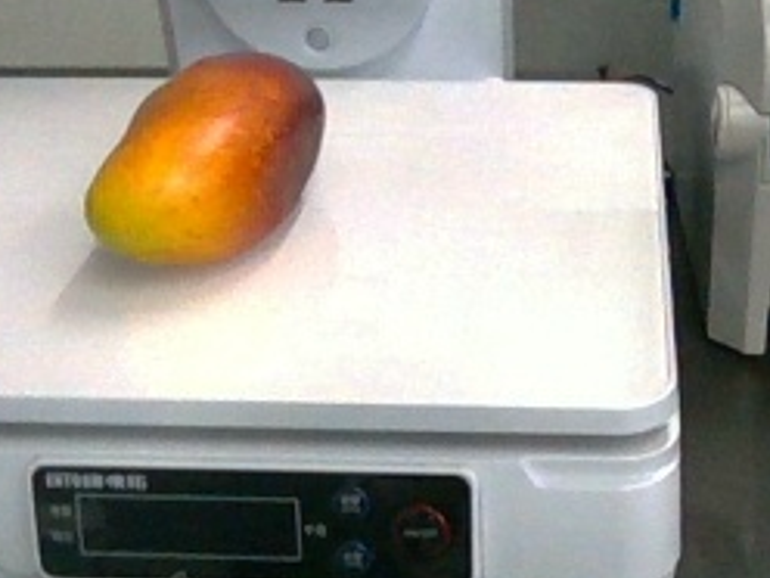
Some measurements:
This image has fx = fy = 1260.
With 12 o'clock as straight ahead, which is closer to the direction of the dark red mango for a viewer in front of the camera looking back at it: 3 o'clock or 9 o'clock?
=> 3 o'clock
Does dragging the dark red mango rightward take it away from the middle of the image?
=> No
